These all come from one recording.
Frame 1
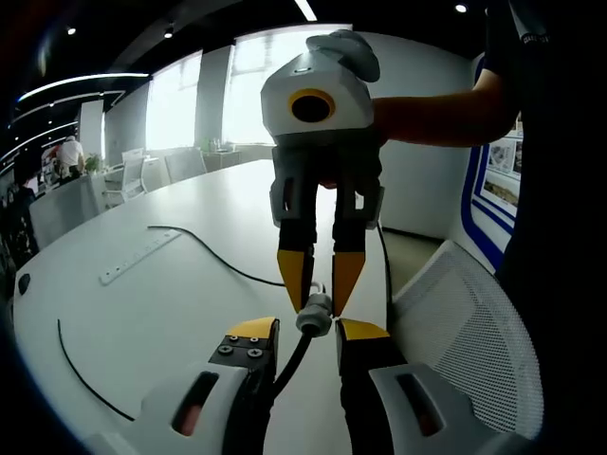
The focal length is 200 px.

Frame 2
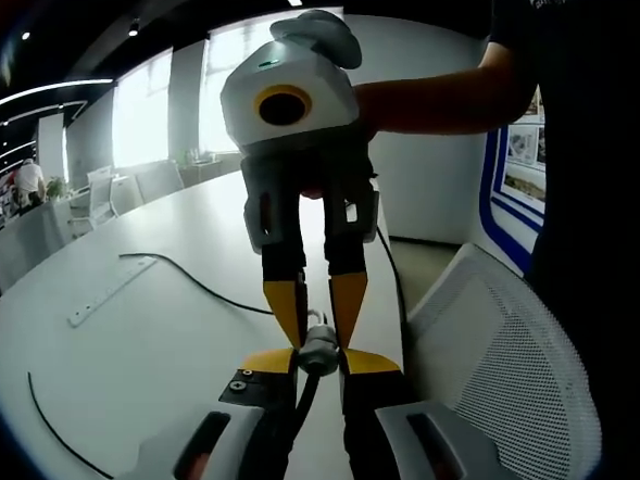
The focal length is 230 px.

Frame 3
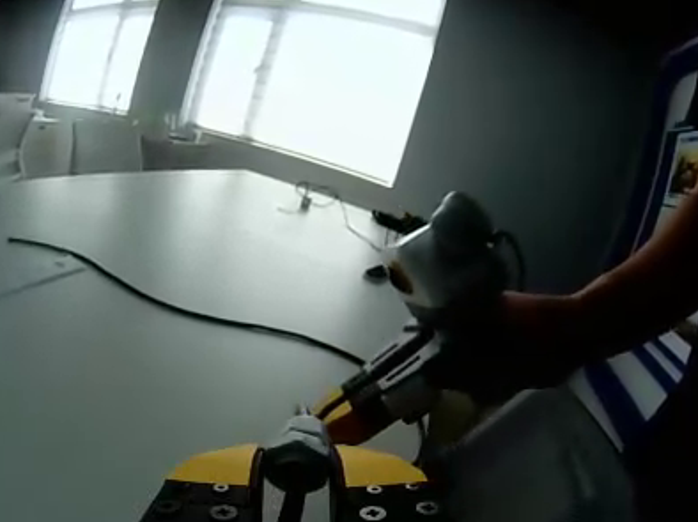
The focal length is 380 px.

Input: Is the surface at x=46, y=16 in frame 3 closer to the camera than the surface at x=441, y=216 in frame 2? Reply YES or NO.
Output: NO
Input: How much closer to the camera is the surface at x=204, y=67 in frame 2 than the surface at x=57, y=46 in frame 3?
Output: 0.993 m
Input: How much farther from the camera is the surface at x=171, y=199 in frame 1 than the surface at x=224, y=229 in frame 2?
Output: 0.108 m
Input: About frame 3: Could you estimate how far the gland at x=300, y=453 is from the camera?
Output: About 0.103 m
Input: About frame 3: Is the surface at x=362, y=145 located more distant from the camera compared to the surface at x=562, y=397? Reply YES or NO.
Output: YES
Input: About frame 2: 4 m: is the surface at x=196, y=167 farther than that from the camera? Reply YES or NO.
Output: NO
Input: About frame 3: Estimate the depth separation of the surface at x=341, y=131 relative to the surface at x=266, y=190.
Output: About 0.823 m
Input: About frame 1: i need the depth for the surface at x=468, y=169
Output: About 1.546 m
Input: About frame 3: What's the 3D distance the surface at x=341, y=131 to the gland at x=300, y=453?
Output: About 2.585 m
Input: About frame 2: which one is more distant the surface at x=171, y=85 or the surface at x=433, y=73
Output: The surface at x=171, y=85
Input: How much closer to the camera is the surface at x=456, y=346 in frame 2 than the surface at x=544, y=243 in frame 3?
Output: 1.900 m
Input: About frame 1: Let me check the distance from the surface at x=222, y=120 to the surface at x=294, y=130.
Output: About 3.247 m
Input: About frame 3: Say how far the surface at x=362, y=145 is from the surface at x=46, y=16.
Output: About 4.938 m
